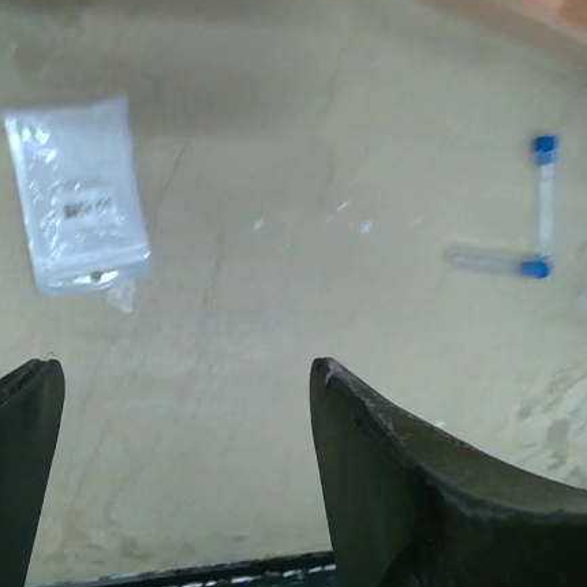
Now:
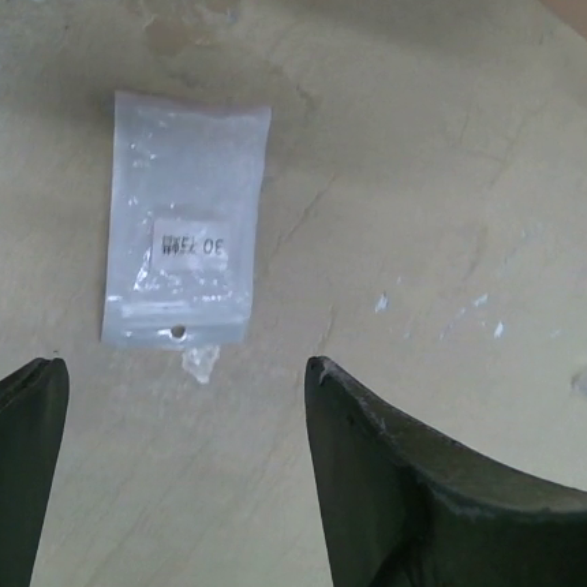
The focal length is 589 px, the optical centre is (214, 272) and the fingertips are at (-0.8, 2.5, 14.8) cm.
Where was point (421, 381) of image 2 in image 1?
[310, 280]
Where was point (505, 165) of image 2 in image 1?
[334, 95]
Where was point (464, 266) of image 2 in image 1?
[322, 182]
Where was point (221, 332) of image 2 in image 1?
[131, 270]
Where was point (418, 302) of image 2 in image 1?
[289, 217]
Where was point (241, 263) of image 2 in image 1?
[131, 214]
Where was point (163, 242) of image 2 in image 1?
[64, 210]
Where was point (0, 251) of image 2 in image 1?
out of view
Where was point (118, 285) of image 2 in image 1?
[39, 249]
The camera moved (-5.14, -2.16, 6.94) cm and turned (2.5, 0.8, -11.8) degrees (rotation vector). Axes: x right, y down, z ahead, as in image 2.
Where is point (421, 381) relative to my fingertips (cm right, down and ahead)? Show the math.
In image 1: (310, 280)
Lens distortion: small
Corrected for the turn = (310, 280) rotated by (-2.5, -0.8, 11.8) degrees = (296, 324)
Parallax in x = 296 - 421 = -125 px
Pixels from centre = 296 - 214 = 82 px
Depth = (focal length * move right - pixels from centre * move ahead) / parallax = (589 * (-5.14) - 82 * 6.94) / (-125) = (-3027.46 - 569.08) / (-125) = -3596.54 / (-125) = 28.8 cm
Right of the camera = (x - centre x) * depth / focal length = (421 - 214) * 28.8 / 589 = 10.1 cm
Down from the camera = (y - centre y) * depth / focal length = (381 - 272) * 28.8 / 589 = 5.3 cm
From the fingertips = (right, down, depth) - fingertips = (10.1, 5.3, 28.8) - (-0.8, 2.5, 14.8) = (10.9, 2.8, 14.0) cm
Between the fingers? no
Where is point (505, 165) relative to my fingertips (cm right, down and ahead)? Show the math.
In image 1: (334, 95)
Lens distortion: small
Corrected for the turn = (334, 95) rotated by (-2.5, -0.8, 11.8) degrees = (355, 150)
Parallax in x = 355 - 505 = -150 px
Pixels from centre = 355 - 214 = 141 px
Depth = (focal length * move right - pixels from centre * move ahead) / parallax = (589 * (-5.14) - 141 * 6.94) / (-150) = (-3027.46 - 978.54) / (-150) = -4006 / (-150) = 26.7 cm
Right of the camera = (x - centre x) * depth / focal length = (505 - 214) * 26.7 / 589 = 13.2 cm
Down from the camera = (y - centre y) * depth / focal length = (165 - 272) * 26.7 / 589 = -4.9 cm
From the fingertips = (right, down, depth) - fingertips = (13.2, -4.9, 26.7) - (-0.8, 2.5, 14.8) = (14.0, -7.4, 11.9) cm
Between the fingers? no
